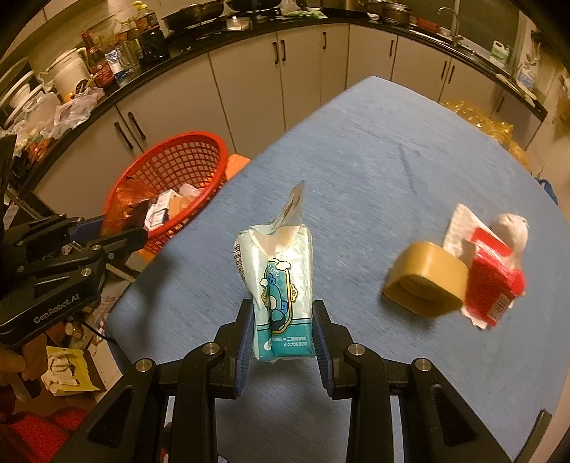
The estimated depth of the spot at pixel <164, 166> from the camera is 35 centimeters.
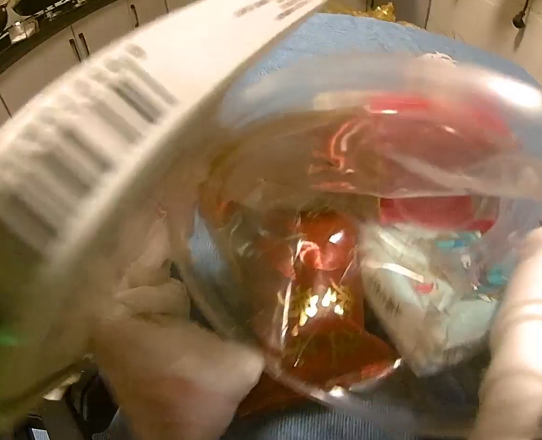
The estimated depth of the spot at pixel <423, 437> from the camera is 7 centimeters.
